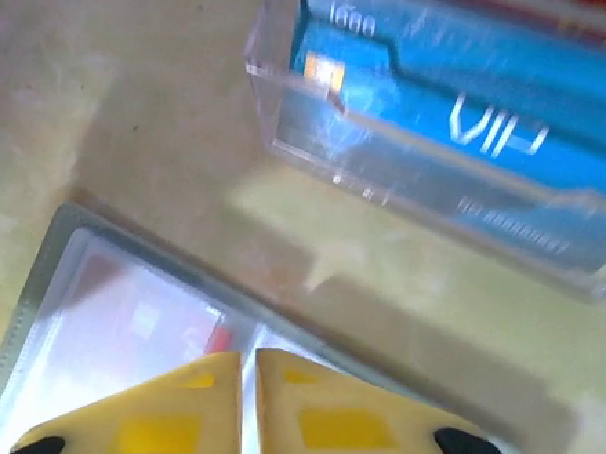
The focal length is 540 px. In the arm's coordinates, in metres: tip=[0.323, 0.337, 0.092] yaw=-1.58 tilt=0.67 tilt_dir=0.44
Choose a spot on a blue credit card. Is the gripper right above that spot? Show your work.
Blue credit card: at (456, 111)
Spot straight below the gripper: (327, 323)
Offset right in the picture ≈ 0.040 m
Offset up in the picture ≈ 0.052 m
Picture right, in the arm's axes = (cos(yaw), sin(yaw)) = (cos(-1.58), sin(-1.58)) = (-0.009, -1.000)
Picture up, in the arm's axes = (-sin(yaw), cos(yaw)) = (1.000, -0.009)
Move = offset right * picture right + offset up * picture up = 0.040 * (-0.009, -1.000) + 0.052 * (1.000, -0.009) = (0.052, -0.040) m
Goal = tip + move = (0.323, 0.337) + (0.052, -0.040) = (0.375, 0.297) m
Length of the move = sqrt(0.052^2 + (-0.040)^2) = 0.066 m
Lined up (within 0.02 m)? 0.066 >= 0.02, so no
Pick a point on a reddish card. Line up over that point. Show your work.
Reddish card: at (145, 318)
Spot straight below the gripper: (327, 323)
Offset right in the picture ≈ -0.056 m
Offset up in the picture ≈ 0.001 m
Picture right, in the arm's axes = (cos(yaw), sin(yaw)) = (cos(-1.58), sin(-1.58)) = (-0.009, -1.000)
Picture up, in the arm's axes = (-sin(yaw), cos(yaw)) = (1.000, -0.009)
Move = offset right * picture right + offset up * picture up = -0.056 * (-0.009, -1.000) + 0.001 * (1.000, -0.009) = (0.002, 0.056) m
Goal = tip + move = (0.323, 0.337) + (0.002, 0.056) = (0.325, 0.393) m
Length of the move = sqrt(0.002^2 + 0.056^2) = 0.056 m
Lined up already (within 0.02 m)? 0.056 >= 0.02, so no
